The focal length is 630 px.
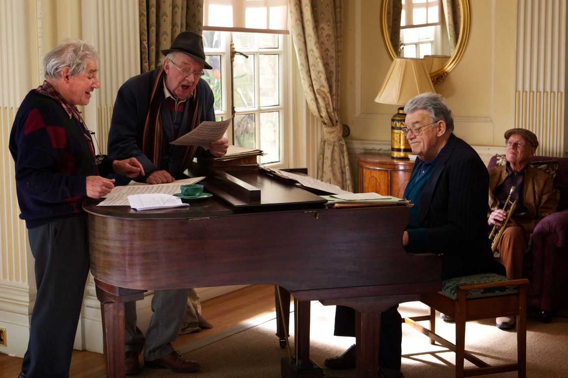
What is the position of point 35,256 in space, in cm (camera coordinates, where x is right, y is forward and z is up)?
(-101, 257, -27)

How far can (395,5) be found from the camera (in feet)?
17.4

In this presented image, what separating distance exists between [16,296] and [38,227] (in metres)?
1.00

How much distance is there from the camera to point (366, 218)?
217 cm

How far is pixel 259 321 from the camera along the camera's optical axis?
12.8 ft

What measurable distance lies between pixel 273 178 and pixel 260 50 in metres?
2.38

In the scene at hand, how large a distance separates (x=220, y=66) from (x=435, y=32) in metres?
1.84

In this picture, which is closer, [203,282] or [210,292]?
[203,282]

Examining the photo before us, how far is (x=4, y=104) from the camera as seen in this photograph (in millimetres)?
3199

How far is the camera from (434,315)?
11.3 ft

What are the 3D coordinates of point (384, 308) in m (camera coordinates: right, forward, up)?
(0.36, 2.27, -0.43)

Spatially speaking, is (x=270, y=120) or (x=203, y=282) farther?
(x=270, y=120)

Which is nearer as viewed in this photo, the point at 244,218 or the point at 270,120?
the point at 244,218

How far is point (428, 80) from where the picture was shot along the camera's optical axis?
4.80 m

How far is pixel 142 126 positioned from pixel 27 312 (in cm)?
117

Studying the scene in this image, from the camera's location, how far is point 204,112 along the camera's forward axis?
3252 mm

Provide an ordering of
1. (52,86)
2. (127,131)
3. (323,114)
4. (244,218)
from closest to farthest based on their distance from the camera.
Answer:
(244,218), (52,86), (127,131), (323,114)

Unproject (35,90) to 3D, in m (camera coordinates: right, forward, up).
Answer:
(-0.98, 2.49, 0.39)

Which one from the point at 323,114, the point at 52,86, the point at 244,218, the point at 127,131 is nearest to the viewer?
the point at 244,218

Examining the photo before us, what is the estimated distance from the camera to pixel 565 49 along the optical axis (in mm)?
4457

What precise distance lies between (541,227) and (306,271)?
2.25m

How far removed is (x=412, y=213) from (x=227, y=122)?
935 mm

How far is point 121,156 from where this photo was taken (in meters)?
2.92
